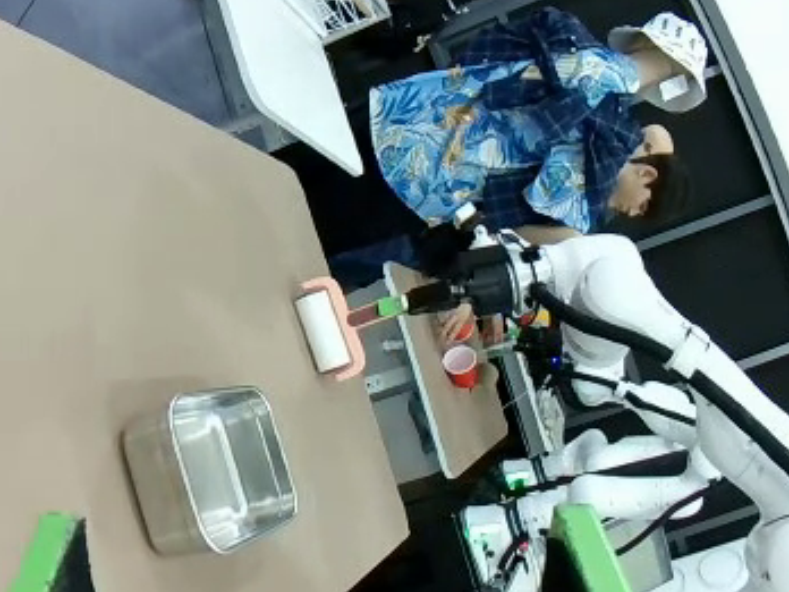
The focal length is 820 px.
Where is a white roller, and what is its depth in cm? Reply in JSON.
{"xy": [314, 309], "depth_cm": 106.0}
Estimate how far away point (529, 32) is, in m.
1.933
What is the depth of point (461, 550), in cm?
195.0
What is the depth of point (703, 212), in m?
3.970
